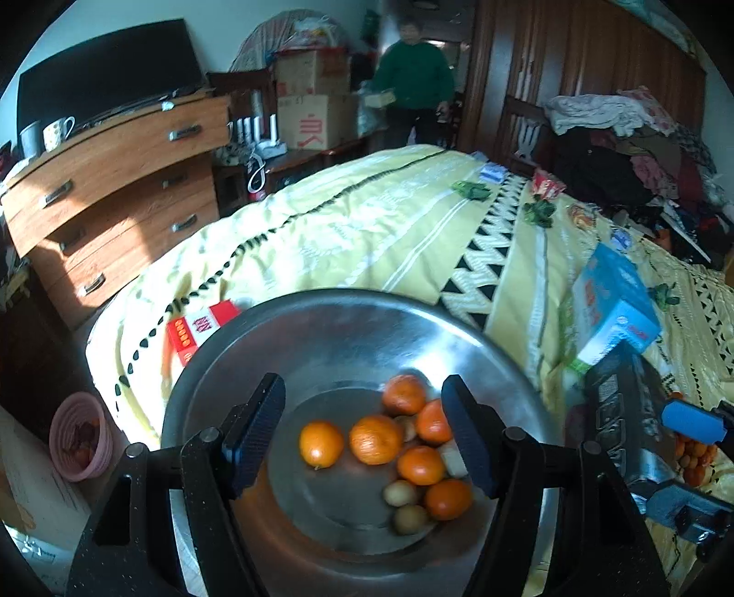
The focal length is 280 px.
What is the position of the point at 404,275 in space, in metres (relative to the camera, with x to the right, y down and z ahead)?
(0.054, -0.043, 0.400)

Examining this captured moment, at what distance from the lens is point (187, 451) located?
0.060 m

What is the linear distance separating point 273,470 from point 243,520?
59 mm

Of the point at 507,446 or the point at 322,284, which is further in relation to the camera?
the point at 322,284

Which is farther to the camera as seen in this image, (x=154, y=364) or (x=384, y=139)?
(x=384, y=139)

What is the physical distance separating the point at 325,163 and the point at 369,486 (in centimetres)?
150.6

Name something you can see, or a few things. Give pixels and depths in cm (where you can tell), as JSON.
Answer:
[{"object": "blue box", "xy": [610, 308]}, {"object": "wooden dresser", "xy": [115, 184]}, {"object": "large steel basin", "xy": [349, 331], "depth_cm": 26.0}, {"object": "pink basket", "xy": [78, 441]}, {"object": "red packet", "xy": [197, 329], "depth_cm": 25.1}]

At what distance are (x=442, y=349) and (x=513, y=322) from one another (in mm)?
162

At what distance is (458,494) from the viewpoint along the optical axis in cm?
16.9

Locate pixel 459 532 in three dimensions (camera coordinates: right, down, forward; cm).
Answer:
(7.1, 17.3, 15.4)

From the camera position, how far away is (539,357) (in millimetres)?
312

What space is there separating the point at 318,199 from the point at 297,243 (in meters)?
0.171

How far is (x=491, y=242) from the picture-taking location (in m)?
0.514

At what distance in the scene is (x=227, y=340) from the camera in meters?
0.187

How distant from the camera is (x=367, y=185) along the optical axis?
645 mm

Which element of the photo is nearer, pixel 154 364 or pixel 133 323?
pixel 154 364

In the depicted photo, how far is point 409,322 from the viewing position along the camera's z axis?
0.267 metres

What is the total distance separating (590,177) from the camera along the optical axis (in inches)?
39.39
